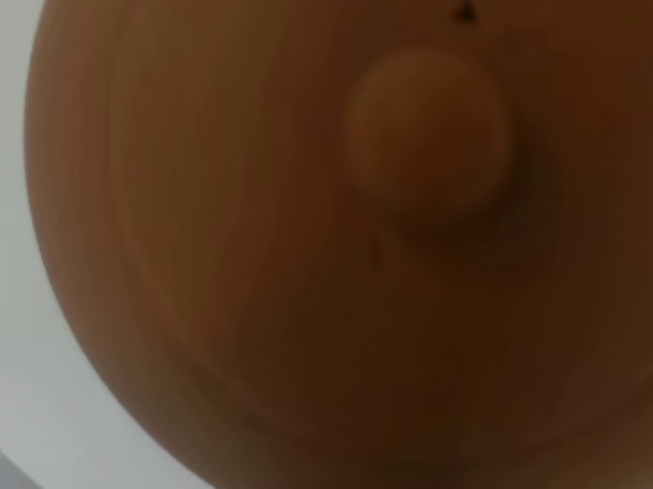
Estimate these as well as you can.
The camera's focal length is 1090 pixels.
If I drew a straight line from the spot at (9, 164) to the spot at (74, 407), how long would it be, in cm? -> Somewhere around 6.9 centimetres.
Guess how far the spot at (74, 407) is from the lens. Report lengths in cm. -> About 28.8 centimetres.
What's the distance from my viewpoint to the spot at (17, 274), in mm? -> Maybe 272 millimetres.
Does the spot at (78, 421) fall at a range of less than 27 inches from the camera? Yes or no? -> Yes
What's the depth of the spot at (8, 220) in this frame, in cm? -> Close to 26.4 centimetres.
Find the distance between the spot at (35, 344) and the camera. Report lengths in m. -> 0.281 metres.
